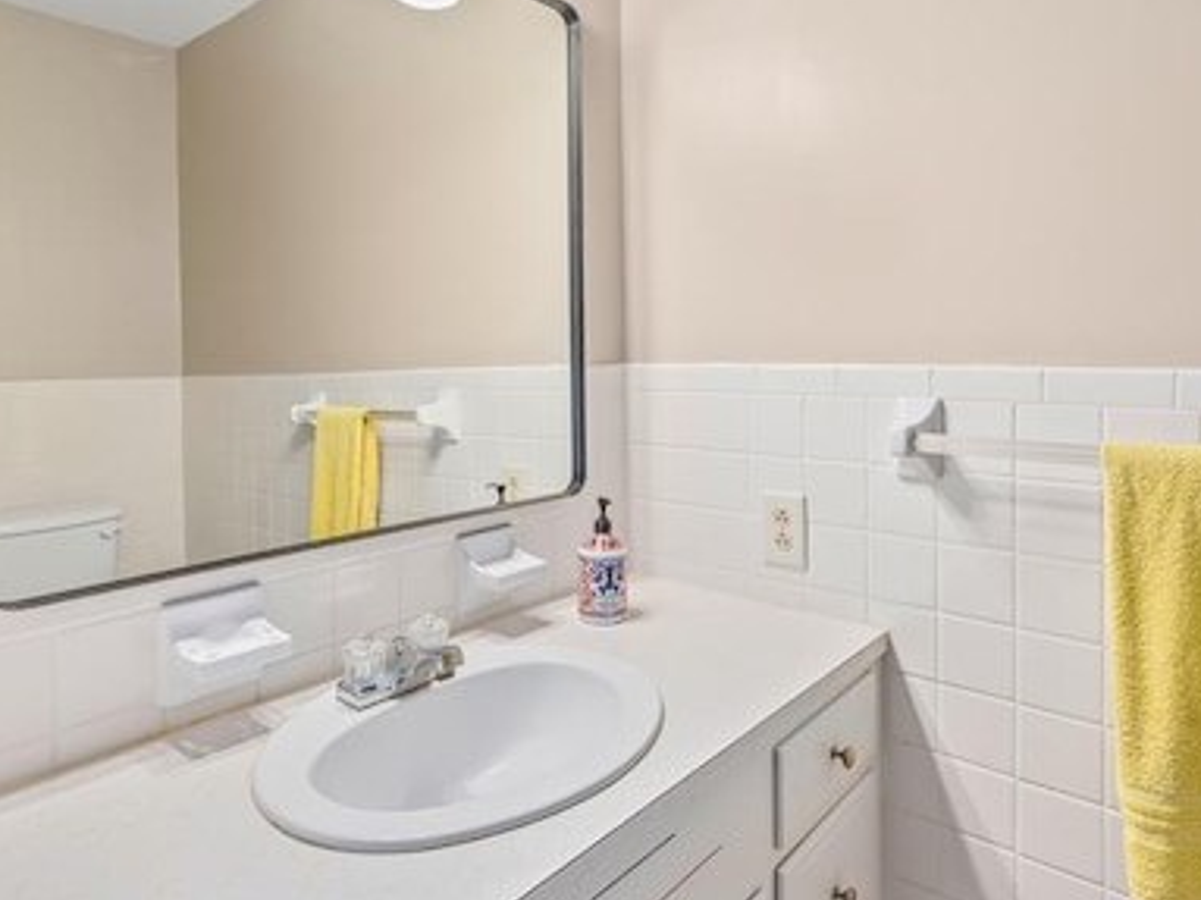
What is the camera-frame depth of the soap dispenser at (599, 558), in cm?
126.5
